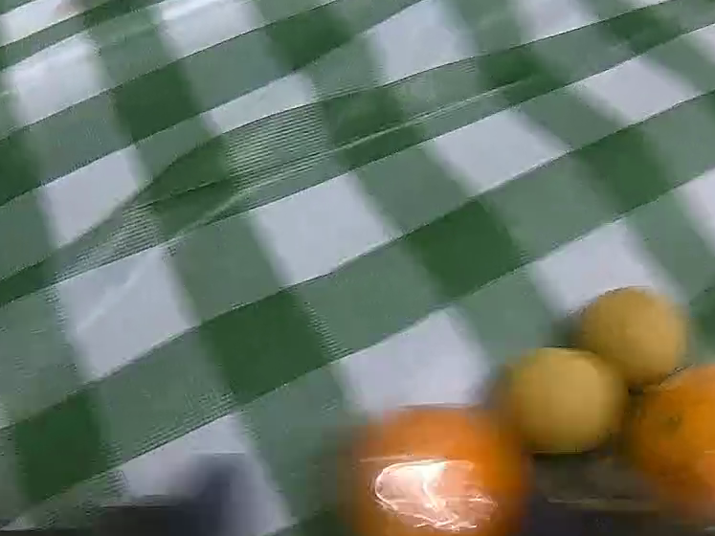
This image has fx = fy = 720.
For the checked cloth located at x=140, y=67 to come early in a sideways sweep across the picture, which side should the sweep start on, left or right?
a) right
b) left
b
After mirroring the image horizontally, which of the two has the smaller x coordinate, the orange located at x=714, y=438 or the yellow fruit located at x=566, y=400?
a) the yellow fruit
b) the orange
b
